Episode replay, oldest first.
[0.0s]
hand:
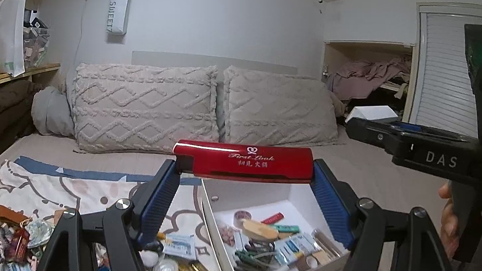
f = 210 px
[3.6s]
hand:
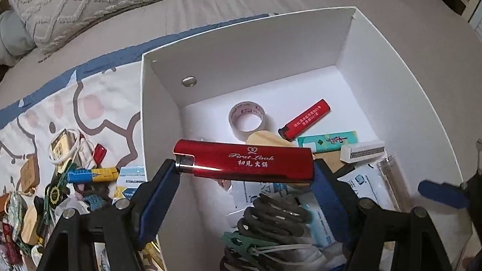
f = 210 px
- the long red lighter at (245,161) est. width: 2.0 cm
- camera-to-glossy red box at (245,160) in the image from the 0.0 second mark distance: 10.7 cm
